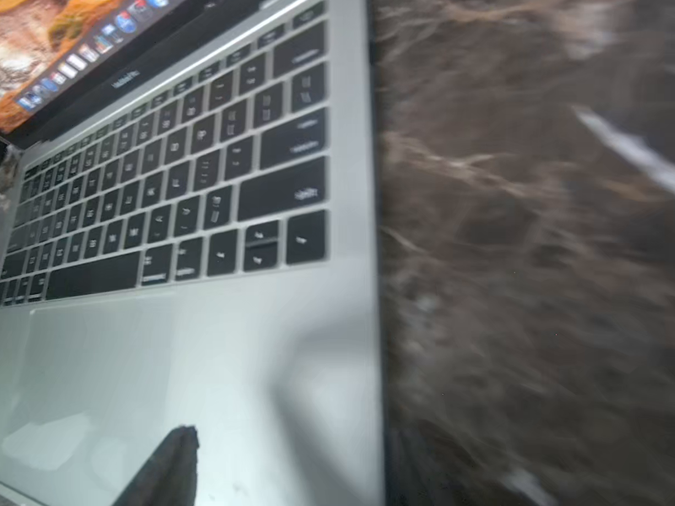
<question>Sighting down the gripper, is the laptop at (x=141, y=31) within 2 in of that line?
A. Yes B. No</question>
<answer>B</answer>
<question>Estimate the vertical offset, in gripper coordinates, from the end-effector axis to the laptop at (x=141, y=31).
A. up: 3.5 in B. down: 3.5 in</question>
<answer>A</answer>
